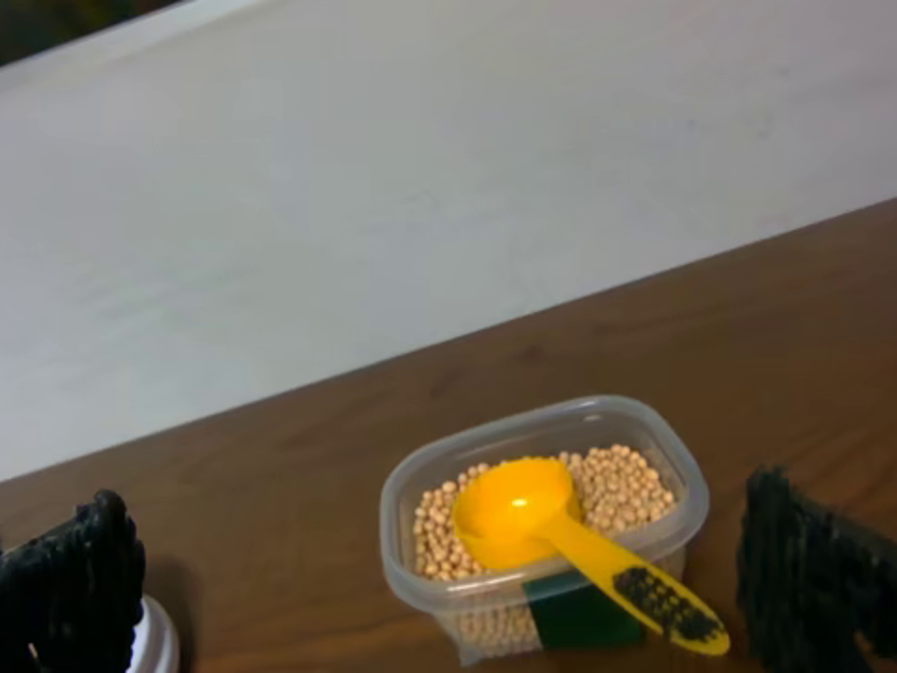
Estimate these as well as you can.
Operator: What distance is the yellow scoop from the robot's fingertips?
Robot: 247 millimetres.
